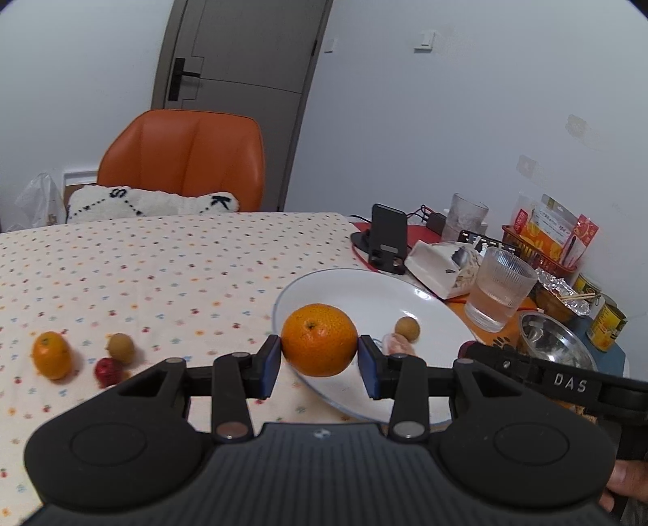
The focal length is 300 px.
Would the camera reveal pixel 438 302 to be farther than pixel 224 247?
No

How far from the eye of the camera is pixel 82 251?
306 millimetres

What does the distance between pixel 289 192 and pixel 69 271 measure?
5.460 feet

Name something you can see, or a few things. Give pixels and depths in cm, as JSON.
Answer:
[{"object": "brown fruit", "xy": [120, 348], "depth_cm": 19.1}, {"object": "orange chair", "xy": [186, 162], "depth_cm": 71.4}, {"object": "red fruit", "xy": [108, 372], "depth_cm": 17.2}, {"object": "snack basket", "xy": [543, 247], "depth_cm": 59.4}, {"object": "white plate", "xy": [357, 291], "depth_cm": 33.4}]

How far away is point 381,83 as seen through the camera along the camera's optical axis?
1.091m

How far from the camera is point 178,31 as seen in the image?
1025mm

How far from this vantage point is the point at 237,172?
68.5 cm

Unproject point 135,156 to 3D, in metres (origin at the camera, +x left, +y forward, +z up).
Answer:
(0.493, 0.647, 0.301)

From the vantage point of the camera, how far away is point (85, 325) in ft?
0.710

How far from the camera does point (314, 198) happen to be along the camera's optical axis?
1615 millimetres

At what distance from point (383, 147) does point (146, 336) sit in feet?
3.740

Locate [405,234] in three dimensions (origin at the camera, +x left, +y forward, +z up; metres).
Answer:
(-0.136, 0.477, 0.058)

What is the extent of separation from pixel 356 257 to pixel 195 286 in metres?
0.248

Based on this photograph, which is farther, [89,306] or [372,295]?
[372,295]

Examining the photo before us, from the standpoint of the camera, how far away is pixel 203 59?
1186 millimetres

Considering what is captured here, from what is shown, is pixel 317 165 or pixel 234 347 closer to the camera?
pixel 234 347

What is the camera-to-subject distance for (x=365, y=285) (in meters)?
0.338

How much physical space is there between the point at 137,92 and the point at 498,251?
1.646 metres
